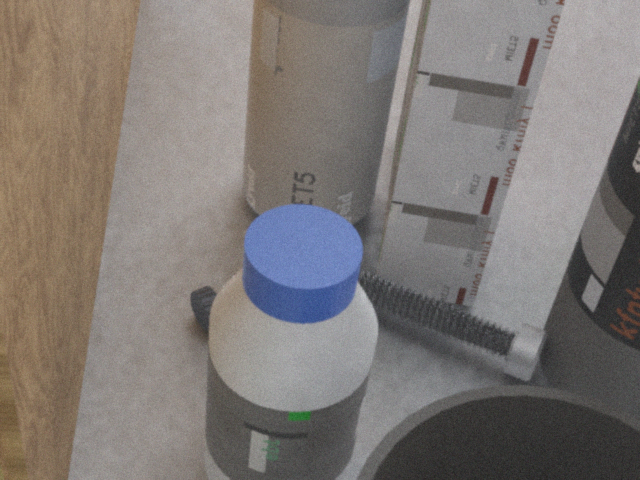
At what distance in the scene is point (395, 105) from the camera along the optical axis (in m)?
0.469

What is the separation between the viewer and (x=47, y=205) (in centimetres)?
26.1

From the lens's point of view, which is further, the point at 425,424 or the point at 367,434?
the point at 367,434

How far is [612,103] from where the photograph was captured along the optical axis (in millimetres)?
486

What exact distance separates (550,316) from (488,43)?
0.106 meters

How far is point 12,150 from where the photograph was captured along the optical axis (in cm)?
21.5

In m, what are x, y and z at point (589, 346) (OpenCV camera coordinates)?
(0.087, 0.034, 0.339)

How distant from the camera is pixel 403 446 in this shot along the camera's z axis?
235mm

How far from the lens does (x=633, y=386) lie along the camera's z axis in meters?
0.337

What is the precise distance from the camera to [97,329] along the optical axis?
1.189 ft

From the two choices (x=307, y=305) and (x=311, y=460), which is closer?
(x=307, y=305)

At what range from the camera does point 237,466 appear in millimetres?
301

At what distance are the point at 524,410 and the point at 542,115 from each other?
0.253m

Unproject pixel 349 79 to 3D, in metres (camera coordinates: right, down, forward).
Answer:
(0.010, -0.054, 0.351)

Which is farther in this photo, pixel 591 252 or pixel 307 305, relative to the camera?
pixel 591 252

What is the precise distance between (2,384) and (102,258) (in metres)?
0.164

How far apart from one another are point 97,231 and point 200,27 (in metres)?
0.162
